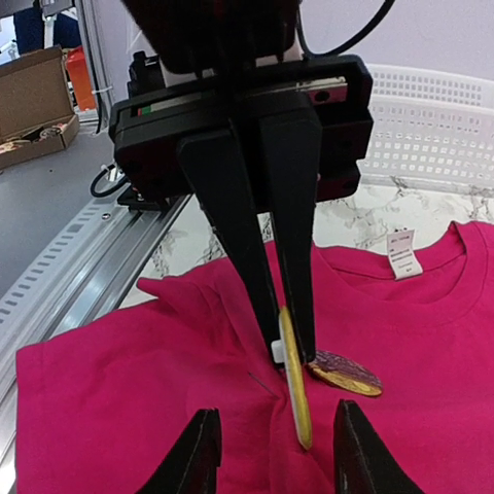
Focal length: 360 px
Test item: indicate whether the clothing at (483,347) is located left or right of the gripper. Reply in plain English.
The clothing at (483,347) lies to the gripper's right.
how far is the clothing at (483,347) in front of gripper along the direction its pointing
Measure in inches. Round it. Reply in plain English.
Depth-wise, along the approach, the clothing at (483,347) lies in front of the fingers by 4 in.
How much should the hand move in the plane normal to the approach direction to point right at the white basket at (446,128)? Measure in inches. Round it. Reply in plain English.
To line the gripper up with the white basket at (446,128) in its own frame, it should move 7 in right and 2 in up.
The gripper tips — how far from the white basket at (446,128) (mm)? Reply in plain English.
The straight-line distance between the gripper tips and the white basket at (446,128) is 332 mm.
